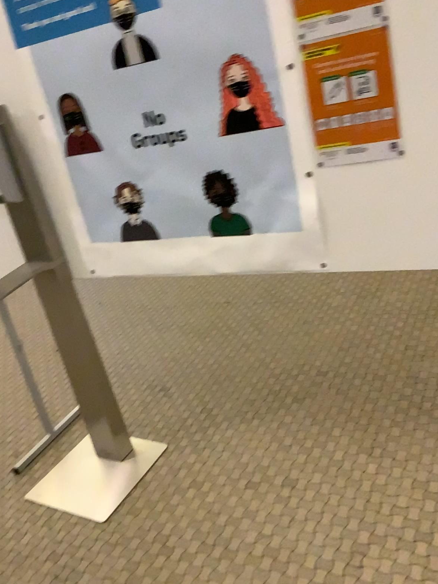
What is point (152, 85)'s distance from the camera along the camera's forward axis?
1.58 meters

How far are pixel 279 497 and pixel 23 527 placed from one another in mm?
899

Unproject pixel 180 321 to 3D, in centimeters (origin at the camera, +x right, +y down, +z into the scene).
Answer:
(-21, 17, 334)

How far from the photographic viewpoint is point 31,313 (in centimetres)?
393

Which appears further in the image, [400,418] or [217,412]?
[217,412]

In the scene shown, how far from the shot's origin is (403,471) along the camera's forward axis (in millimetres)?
1945

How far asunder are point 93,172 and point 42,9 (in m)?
0.47

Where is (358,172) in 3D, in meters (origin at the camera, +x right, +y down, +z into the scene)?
(0.34, -0.29, 1.46)

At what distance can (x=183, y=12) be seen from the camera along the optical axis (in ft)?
4.78

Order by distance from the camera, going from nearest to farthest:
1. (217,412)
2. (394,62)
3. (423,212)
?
(394,62), (423,212), (217,412)

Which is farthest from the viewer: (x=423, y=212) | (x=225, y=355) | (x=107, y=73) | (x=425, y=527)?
(x=225, y=355)

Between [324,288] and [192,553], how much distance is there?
5.92 feet

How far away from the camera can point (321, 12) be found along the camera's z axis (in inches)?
52.1

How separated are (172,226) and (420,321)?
1.47 m

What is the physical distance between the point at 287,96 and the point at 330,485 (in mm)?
1227

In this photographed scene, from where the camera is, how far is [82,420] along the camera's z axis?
93.8 inches

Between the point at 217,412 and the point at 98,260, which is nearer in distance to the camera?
the point at 98,260

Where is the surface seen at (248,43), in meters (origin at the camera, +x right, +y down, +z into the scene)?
(0.07, -0.60, 1.42)

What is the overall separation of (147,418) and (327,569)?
1.07 meters

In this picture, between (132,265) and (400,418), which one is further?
(400,418)

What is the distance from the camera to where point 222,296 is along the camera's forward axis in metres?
3.53

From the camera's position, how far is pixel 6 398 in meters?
3.02

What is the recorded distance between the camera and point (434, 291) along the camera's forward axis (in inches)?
114
